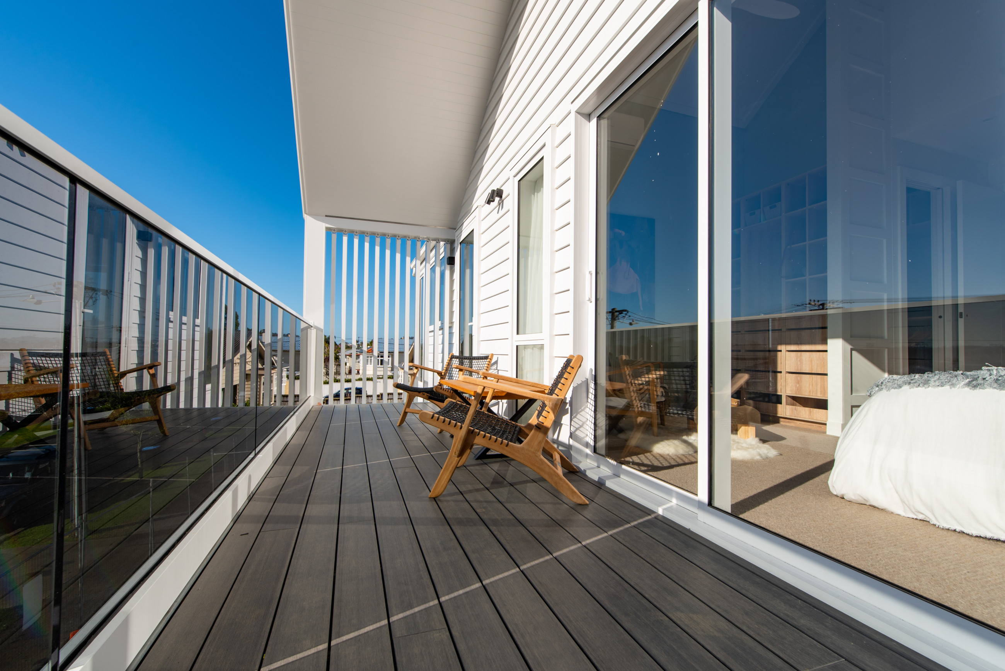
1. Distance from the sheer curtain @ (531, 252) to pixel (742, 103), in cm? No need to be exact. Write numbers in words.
Two hundred twenty-seven centimetres.
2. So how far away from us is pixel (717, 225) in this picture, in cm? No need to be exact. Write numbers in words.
Two hundred thirty-five centimetres.
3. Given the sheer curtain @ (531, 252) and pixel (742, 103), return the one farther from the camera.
The sheer curtain @ (531, 252).
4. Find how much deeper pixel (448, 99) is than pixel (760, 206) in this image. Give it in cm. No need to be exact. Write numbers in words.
Three hundred forty-seven centimetres.
